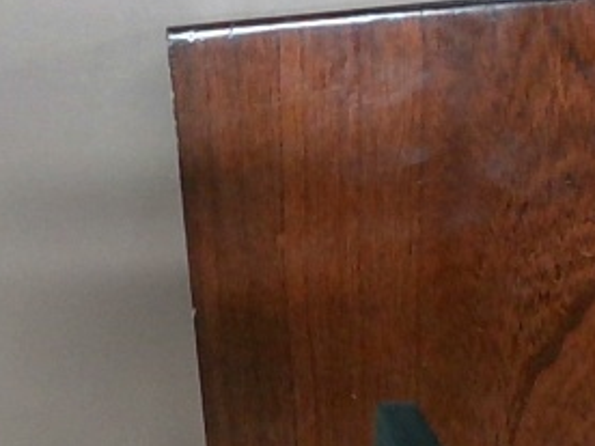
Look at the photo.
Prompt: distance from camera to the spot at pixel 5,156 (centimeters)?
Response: 52.6 centimeters

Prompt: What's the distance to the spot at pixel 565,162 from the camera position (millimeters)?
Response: 334 millimeters

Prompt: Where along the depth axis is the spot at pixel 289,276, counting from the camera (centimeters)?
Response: 33.8 centimeters

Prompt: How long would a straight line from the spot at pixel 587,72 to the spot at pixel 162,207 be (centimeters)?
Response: 29.5 centimeters

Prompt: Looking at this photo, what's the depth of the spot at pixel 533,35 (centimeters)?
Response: 32.1 centimeters

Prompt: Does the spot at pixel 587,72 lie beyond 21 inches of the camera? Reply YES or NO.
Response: NO

